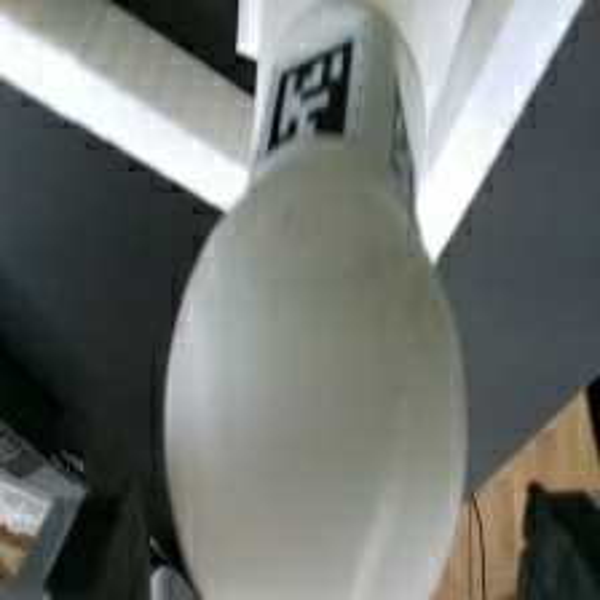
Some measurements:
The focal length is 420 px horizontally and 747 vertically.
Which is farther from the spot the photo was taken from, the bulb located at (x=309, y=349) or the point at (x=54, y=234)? point at (x=54, y=234)
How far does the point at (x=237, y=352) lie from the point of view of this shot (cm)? 6.9
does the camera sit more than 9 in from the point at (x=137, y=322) Yes.
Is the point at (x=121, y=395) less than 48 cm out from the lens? Yes.
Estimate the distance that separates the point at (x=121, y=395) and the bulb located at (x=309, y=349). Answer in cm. 33.5
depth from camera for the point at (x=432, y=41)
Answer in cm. 12.1
